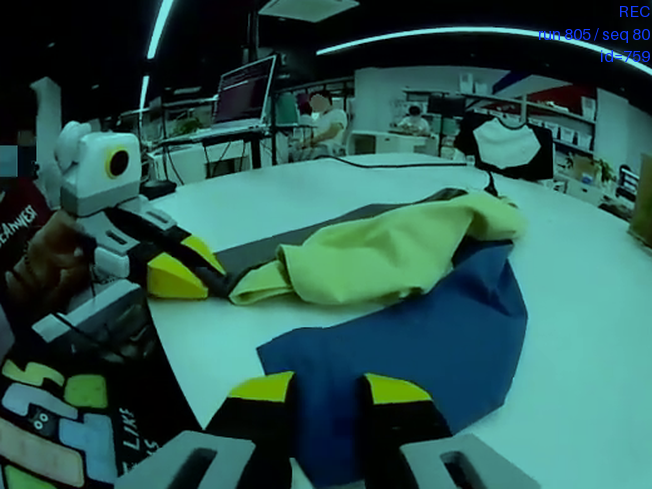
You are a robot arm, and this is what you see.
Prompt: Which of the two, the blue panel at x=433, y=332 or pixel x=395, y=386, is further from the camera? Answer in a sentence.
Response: The blue panel at x=433, y=332 lies farther out.

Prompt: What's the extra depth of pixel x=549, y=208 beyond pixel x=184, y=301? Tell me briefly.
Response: 27 cm farther.

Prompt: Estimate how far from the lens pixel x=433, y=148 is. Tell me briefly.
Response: Close to 378 cm.

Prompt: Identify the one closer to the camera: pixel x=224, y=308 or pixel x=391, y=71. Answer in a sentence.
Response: Pixel x=224, y=308 is nearer the lens.

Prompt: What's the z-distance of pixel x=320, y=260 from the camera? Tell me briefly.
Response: 17 cm from the camera.

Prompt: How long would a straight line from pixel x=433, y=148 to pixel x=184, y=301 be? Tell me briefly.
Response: About 433 cm apart.

